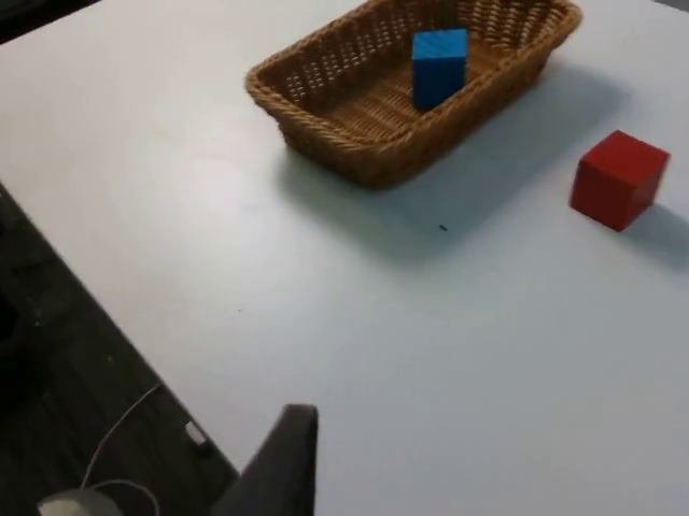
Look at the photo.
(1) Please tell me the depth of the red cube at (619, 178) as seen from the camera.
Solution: 50 centimeters
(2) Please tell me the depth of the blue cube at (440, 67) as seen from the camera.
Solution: 61 centimeters
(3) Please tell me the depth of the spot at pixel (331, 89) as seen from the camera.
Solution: 68 centimeters
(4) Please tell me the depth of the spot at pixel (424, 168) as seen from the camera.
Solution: 60 centimeters
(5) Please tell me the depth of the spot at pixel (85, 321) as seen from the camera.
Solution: 161 centimeters
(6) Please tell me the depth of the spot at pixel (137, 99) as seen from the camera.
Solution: 73 centimeters
